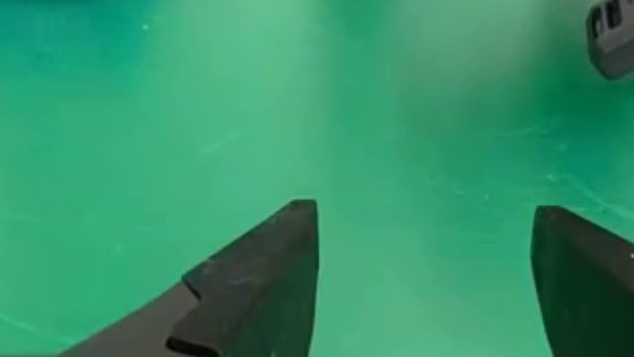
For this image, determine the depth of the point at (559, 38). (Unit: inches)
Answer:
Roughly 14.3 in.
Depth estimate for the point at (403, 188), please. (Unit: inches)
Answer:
The point at (403, 188) sits about 11.5 in away.
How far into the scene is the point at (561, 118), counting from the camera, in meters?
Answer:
Approximately 0.320 m.
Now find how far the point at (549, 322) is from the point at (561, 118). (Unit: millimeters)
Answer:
About 246 mm, straight-line.
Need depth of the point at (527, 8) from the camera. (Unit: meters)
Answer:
About 0.383 m from the camera.
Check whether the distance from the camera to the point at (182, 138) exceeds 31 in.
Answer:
No.
